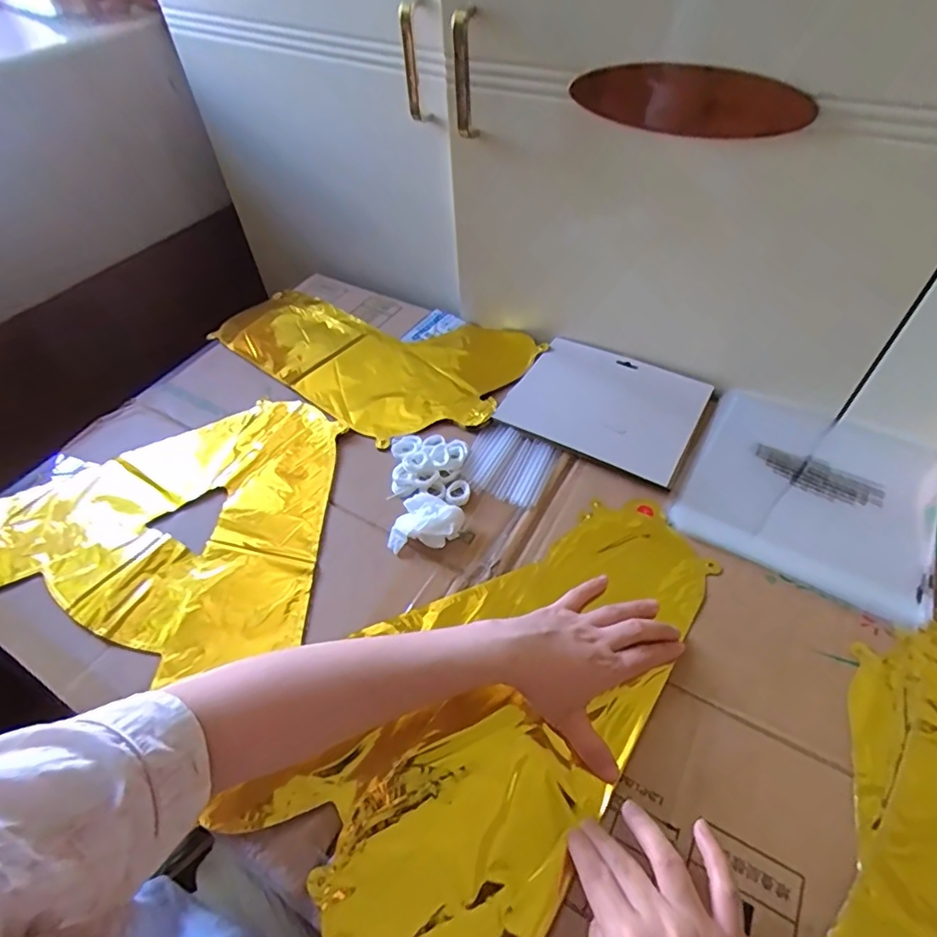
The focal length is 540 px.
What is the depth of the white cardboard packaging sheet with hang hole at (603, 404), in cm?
58.9
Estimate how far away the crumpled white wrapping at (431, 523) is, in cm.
49.1
